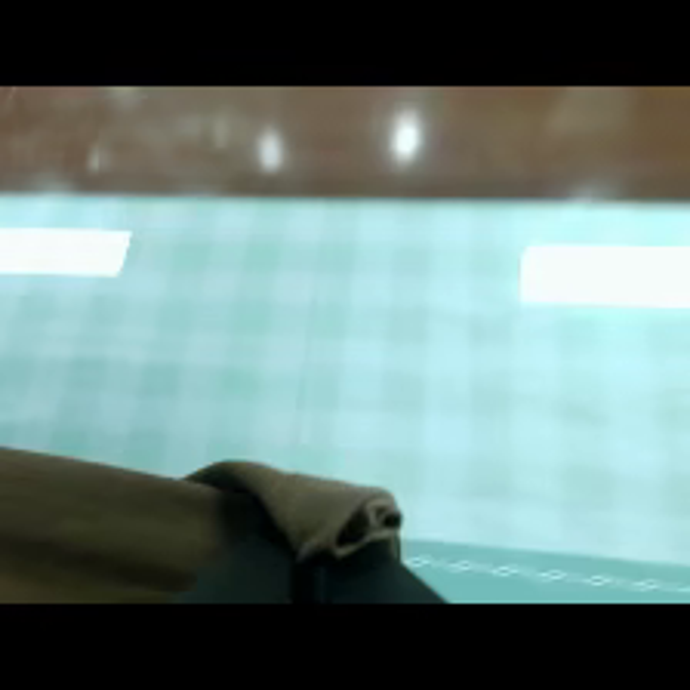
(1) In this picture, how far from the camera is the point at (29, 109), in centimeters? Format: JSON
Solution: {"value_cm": 89.9}
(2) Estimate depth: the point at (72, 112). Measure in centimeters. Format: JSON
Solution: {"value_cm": 88.9}
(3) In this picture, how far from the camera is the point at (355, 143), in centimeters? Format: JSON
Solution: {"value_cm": 81.6}
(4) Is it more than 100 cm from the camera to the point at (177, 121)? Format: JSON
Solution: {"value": false}
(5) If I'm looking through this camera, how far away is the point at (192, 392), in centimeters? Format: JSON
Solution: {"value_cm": 69.9}
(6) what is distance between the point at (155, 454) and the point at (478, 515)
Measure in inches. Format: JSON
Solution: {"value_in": 11.9}
